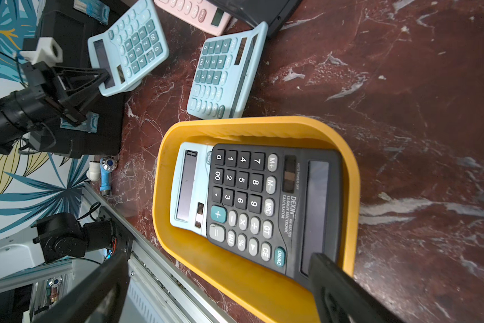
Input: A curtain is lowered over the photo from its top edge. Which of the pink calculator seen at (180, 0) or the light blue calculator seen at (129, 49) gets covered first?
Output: the pink calculator
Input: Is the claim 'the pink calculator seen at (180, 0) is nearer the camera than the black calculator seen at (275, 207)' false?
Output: yes
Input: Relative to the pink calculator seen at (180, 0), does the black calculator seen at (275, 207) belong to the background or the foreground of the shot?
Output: the foreground
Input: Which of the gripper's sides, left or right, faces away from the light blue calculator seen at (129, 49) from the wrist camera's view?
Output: right
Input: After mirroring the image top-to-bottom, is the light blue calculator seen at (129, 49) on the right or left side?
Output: left
